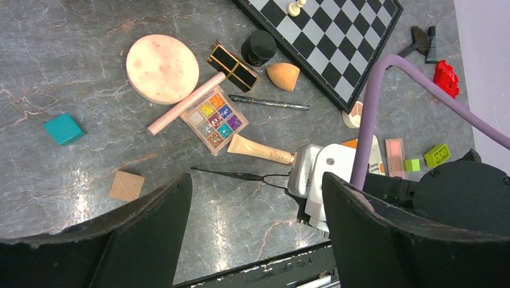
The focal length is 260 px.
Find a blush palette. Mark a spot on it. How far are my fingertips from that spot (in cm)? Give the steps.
Where the fingertips would meet: pixel (255, 177), depth ≈ 14.9 cm
Blush palette: pixel (213, 117), depth ≈ 36.1 cm
Ahead = object depth - fingertip depth = 36.1 - 14.9 = 21.2 cm
Right of the fingertips ≈ -6.2 cm
Down from the fingertips ≈ -5.7 cm
Total distance = sqrt(ahead^2 + right^2 + down^2) = sqrt(21.2^2 + (-6.2)^2 + (-5.7)^2) = 22.8 cm
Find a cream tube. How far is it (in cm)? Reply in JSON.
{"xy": [243, 146], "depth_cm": 36.9}
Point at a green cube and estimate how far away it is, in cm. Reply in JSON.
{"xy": [436, 156], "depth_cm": 57.7}
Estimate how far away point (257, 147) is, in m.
0.376
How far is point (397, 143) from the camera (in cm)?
53.6
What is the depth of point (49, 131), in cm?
26.2
